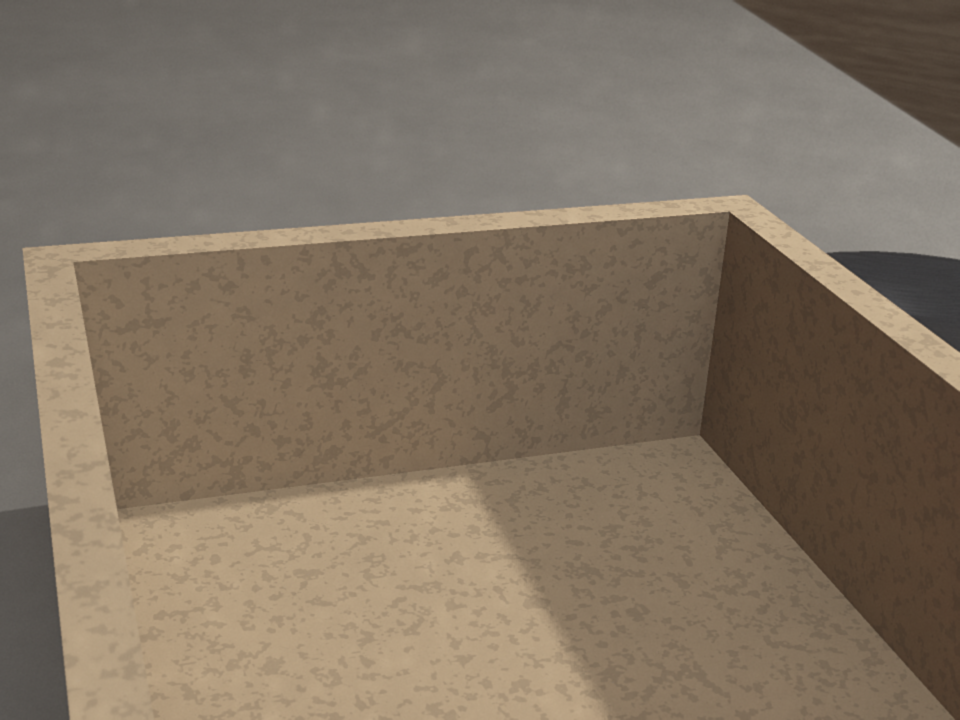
How far off is point (868,175) from whoever took this picture? Relative to the camera, point (868,175) sits at a depth of 66.3cm.
Please compute the straight-line distance between point (868,175) and point (439,508). Measured in 3D, the distance from point (868,175) to point (439,508) is 35.8cm.
Please compute the straight-line distance between point (492,269) and point (659,650). From point (492,269) to point (659,650) it is 11.1cm.
